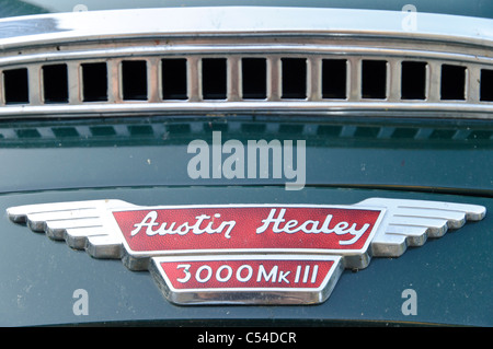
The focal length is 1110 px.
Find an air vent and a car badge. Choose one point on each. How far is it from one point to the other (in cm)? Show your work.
Air vent: at (214, 78), depth ≈ 54.4 cm
Car badge: at (247, 241), depth ≈ 47.8 cm
Offset in the image plane ≈ 7.8 cm
Depth offset = 54.4 − 47.8 = 6.6 cm
Total distance = √(offset in the image plane² + depth offset²) = √(7.8² + 6.6²) = 10.2 cm
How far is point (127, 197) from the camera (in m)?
0.497
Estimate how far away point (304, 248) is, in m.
0.476
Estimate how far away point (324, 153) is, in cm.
51.4
